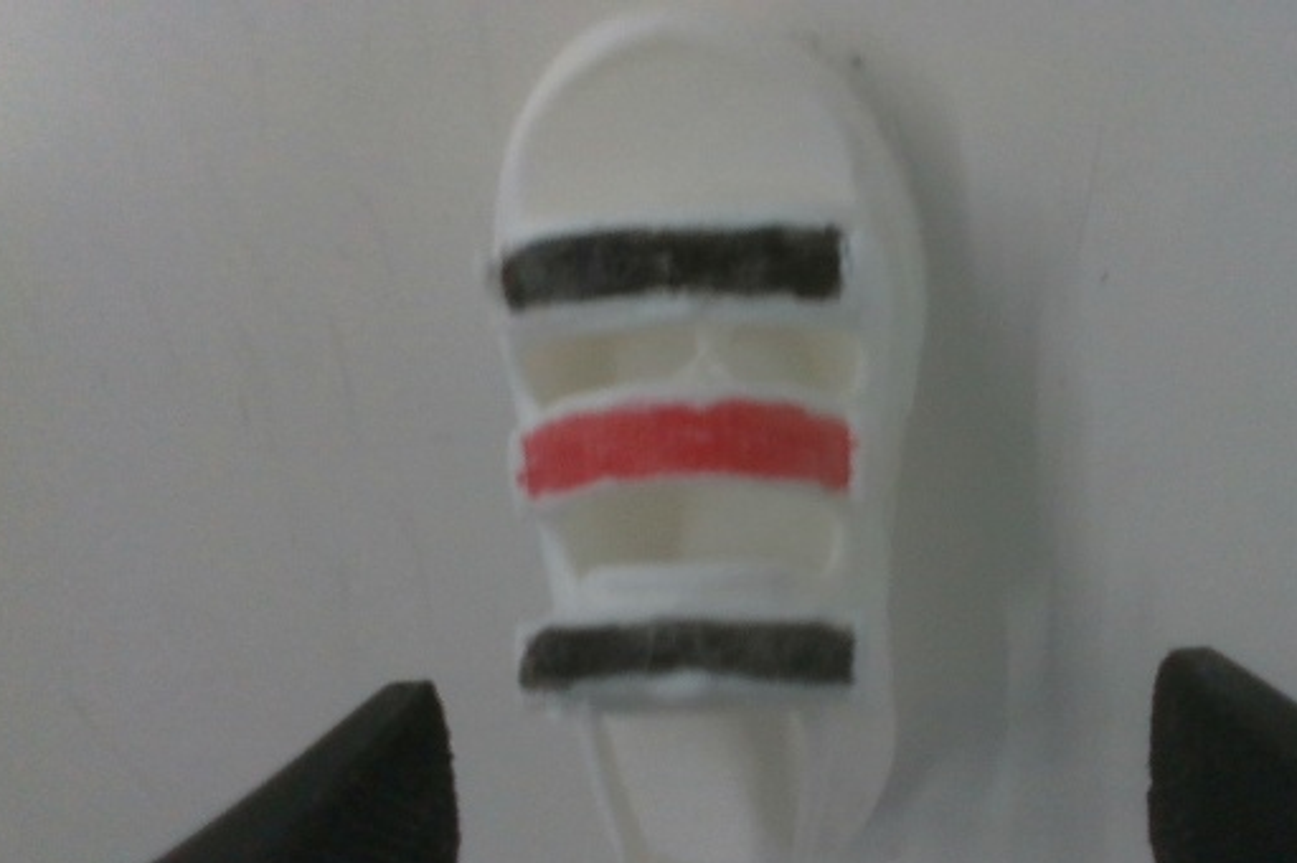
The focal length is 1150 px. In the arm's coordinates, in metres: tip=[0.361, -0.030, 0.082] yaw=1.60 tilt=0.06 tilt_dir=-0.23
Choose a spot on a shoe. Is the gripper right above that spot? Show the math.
Shoe: at (691, 483)
Where the gripper would land: (813, 654)
Error right in the picture ≈ -0.014 m
Error up in the picture ≈ 0.019 m
Picture right, in the arm's axes = (cos(yaw), sin(yaw)) = (cos(1.60), sin(1.60)) = (-0.029, 1.000)
Picture up, in the arm's axes = (-sin(yaw), cos(yaw)) = (-1.000, -0.029)
Move = error right · picture right + error up · picture up = -0.014 · (-0.029, 1.000) + 0.019 · (-1.000, -0.029) = (-0.019, -0.015) m
Goal = tip + move = (0.361, -0.030) + (-0.019, -0.015) = (0.342, -0.045) m
Length of the move = √((-0.019)² + (-0.015)²) = 0.024 m
Lined up (within 0.02 m)? 0.024 ≥ 0.02, so no
